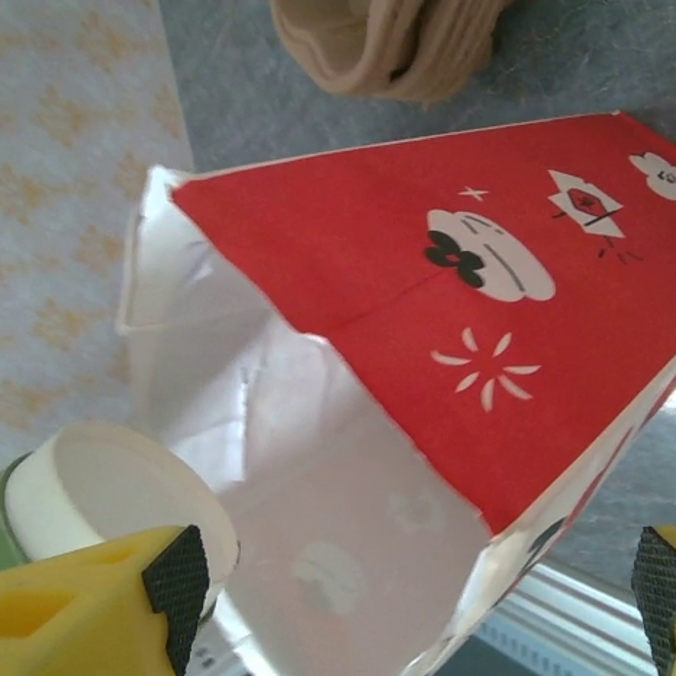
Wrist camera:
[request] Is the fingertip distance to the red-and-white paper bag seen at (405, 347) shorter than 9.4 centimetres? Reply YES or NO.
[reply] YES
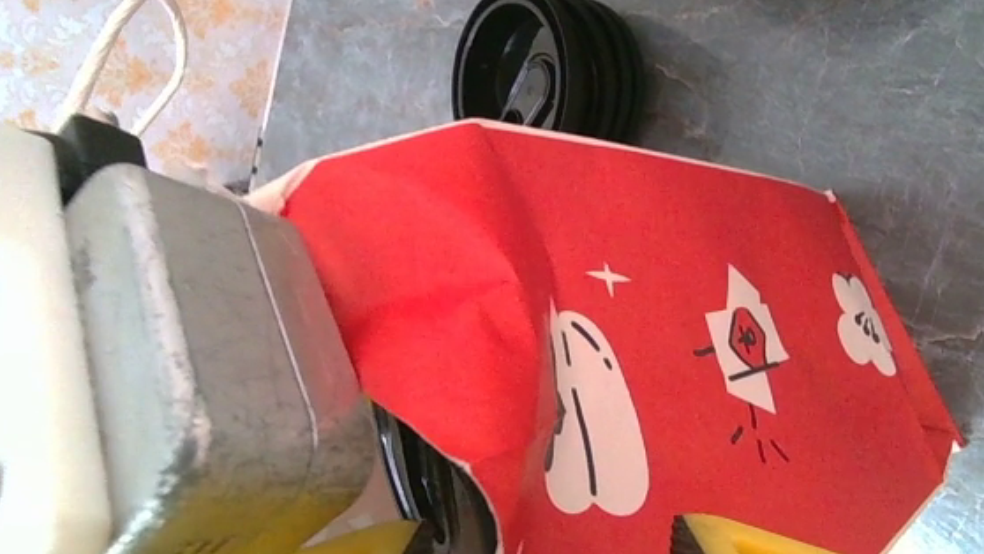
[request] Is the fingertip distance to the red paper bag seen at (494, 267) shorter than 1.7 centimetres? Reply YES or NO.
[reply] NO
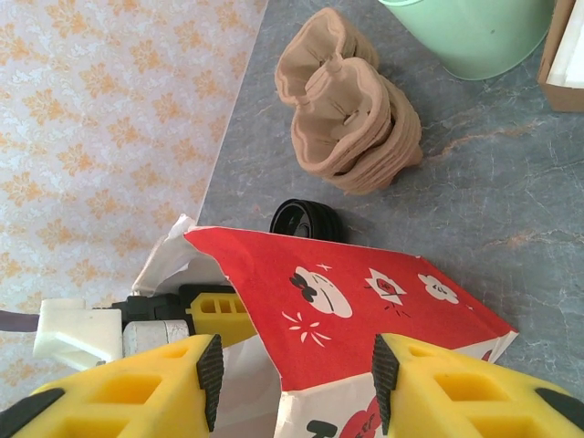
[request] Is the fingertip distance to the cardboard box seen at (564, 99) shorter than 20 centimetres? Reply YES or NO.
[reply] NO
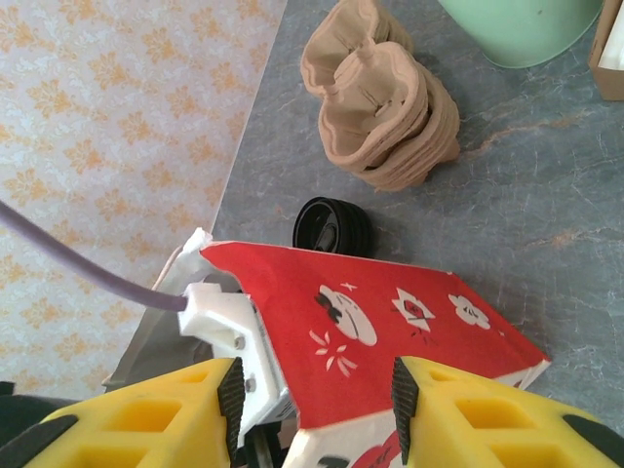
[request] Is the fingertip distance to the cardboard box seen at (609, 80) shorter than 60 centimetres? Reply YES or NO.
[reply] YES
